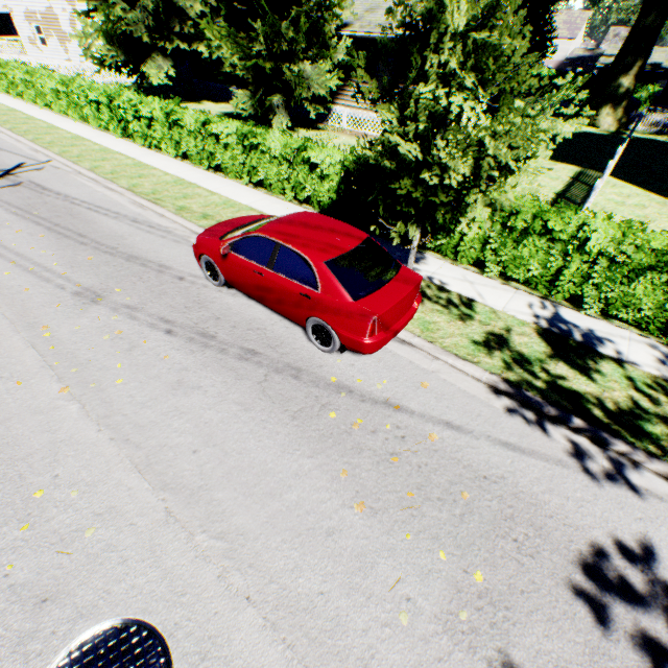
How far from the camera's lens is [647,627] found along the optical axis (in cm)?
329

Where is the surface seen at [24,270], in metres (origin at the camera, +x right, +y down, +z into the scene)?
(-6.68, -1.36, 7.21)

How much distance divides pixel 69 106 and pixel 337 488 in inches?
933

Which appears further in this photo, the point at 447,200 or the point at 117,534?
the point at 447,200

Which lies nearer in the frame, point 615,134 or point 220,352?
point 220,352

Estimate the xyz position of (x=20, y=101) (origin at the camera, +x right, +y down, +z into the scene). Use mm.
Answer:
(-19280, -14276, 20531)

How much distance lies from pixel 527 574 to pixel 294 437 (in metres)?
3.03

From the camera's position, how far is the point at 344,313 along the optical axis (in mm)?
5117

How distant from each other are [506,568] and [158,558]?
369 centimetres

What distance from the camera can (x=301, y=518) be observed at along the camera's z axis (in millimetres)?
3842

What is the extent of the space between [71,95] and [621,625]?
25187 millimetres

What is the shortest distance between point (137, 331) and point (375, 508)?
16.4 feet

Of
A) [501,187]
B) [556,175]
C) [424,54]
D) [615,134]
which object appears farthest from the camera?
[615,134]

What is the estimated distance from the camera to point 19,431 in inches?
174

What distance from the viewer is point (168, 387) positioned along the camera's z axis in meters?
5.11

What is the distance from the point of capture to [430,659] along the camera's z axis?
302 centimetres

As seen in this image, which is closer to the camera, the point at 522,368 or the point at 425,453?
the point at 425,453

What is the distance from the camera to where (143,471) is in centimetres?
413

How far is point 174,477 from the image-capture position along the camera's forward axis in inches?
161

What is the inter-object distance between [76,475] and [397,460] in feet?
13.0

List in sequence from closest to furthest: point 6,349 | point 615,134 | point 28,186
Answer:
point 6,349
point 28,186
point 615,134

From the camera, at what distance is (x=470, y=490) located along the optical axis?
421 centimetres

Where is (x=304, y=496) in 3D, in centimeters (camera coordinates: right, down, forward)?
(-36, 196, 403)
